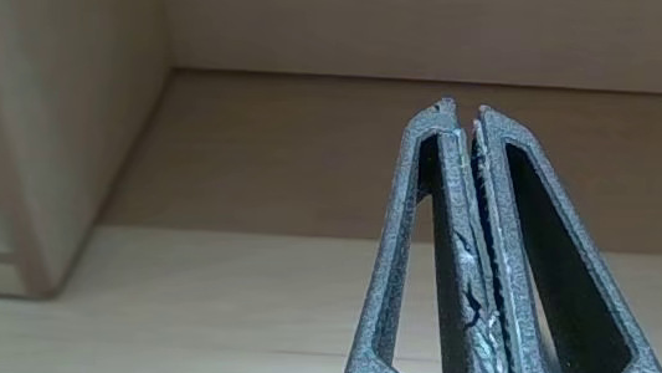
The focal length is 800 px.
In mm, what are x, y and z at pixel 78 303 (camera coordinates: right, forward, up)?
(-303, 1010, -141)

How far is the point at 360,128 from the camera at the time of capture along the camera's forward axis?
49.63 inches

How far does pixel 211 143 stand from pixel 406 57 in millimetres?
354

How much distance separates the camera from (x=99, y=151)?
3.636 ft

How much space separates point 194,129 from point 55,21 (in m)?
0.357

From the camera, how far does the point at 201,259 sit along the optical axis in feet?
3.480

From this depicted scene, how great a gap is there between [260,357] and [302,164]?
35.0cm

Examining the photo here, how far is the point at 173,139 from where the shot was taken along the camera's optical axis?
4.111 ft

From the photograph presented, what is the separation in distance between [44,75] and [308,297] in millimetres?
402

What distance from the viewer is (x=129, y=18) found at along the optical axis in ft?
3.856

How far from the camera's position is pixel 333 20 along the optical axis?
51.78 inches

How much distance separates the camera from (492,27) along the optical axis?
1280 mm

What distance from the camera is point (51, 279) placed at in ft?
3.267

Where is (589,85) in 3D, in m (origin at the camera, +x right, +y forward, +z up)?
(0.438, 1.318, 0.172)

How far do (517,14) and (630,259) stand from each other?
449mm

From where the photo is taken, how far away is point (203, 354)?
3.100 feet

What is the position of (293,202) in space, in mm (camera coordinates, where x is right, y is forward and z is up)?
(-49, 1138, -21)

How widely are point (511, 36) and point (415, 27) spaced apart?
0.516 feet
